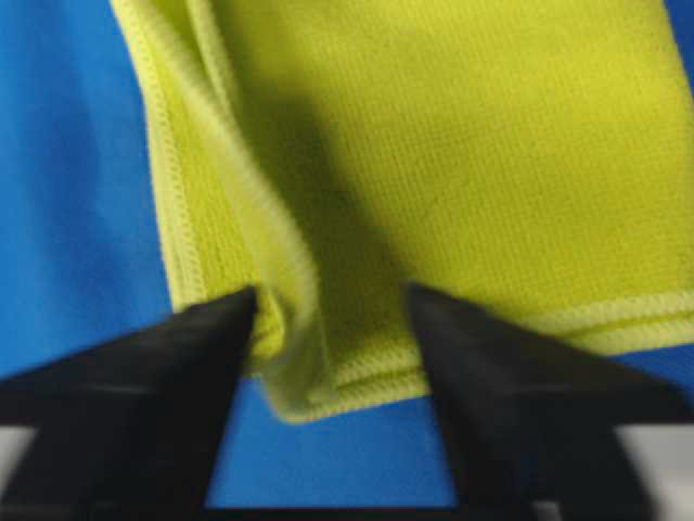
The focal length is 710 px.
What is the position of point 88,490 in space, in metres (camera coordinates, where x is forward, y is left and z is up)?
(0.077, 0.028, -0.024)

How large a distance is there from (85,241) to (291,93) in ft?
0.269

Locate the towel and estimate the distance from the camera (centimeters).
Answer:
(466, 142), 19.1 centimeters

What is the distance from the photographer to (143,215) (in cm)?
22.2

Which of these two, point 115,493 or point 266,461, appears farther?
point 266,461

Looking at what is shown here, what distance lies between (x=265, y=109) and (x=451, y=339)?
10.5 centimetres

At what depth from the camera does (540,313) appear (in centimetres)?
18.2

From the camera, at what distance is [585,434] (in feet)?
0.255

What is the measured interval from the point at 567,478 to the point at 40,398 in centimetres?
6.1

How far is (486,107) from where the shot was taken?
19.2 cm

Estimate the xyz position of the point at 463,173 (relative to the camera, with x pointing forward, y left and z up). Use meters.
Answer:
(0.190, -0.033, 0.026)

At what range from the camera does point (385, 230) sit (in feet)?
0.634

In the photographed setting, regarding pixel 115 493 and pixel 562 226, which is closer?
pixel 115 493

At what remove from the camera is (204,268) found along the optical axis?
0.635 feet

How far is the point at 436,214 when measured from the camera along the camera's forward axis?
191 mm

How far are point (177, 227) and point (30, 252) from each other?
0.061 meters

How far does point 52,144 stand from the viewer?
0.746 ft

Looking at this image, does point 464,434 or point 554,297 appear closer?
point 464,434
